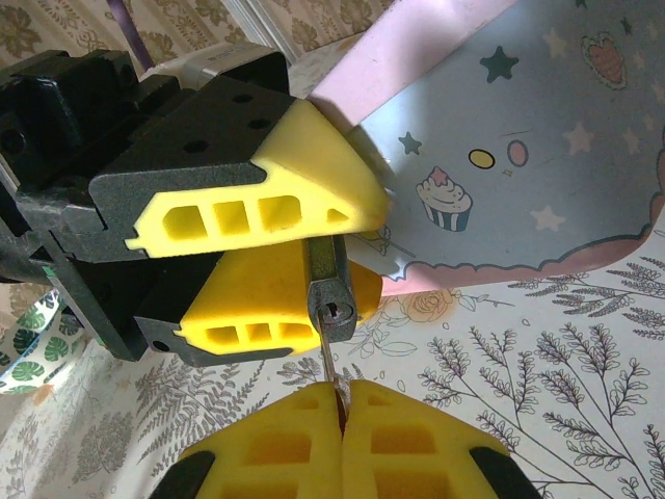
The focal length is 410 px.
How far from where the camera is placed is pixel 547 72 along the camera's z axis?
81 mm

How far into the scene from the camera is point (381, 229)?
126 mm

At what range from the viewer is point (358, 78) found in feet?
0.327

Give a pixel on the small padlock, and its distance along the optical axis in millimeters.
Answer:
(335, 296), 104 millimeters

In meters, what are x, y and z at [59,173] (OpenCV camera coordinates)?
(-0.068, -0.019, 0.099)

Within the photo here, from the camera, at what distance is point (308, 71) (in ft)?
2.144

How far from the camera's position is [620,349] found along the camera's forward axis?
15.3 cm

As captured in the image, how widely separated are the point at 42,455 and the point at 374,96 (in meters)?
0.418

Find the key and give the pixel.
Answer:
(327, 359)

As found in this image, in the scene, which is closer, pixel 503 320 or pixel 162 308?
pixel 162 308

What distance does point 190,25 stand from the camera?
70.5 centimetres

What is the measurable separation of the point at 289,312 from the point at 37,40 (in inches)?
27.56

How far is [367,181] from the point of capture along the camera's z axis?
0.360 ft

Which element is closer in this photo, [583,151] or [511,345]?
[583,151]

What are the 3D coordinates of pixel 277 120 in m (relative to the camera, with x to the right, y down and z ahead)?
(-0.015, -0.033, 0.103)

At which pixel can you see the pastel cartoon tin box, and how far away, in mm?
[520, 156], 91 mm

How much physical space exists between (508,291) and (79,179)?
0.590ft

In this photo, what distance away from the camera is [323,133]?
108 millimetres

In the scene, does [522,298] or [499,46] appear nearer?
[499,46]

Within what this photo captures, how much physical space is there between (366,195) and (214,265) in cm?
6.2
